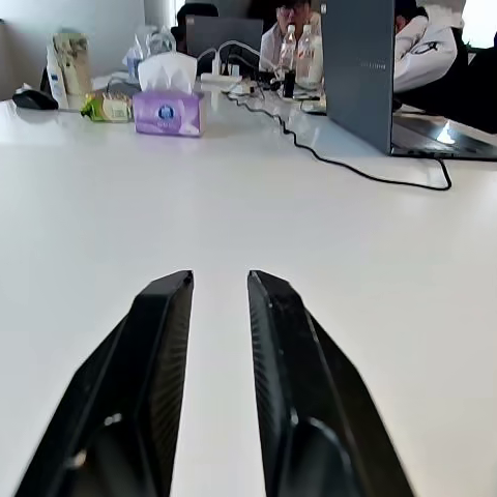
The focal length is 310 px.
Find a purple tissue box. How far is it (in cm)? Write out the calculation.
Position in the image: (162, 113)
Edges: (134, 110), (204, 115)
Size in the image = sqrt((204 - 134)^2 + (115 - 110)^2) = 70 px
Physical size: about 12.0 cm
Distance from the camera = focal length * physical size / size in the image = 310 * 12.0 / 70 = 53.1 cm
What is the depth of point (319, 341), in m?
0.065
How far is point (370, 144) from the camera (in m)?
0.541
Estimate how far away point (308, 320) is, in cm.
7.0
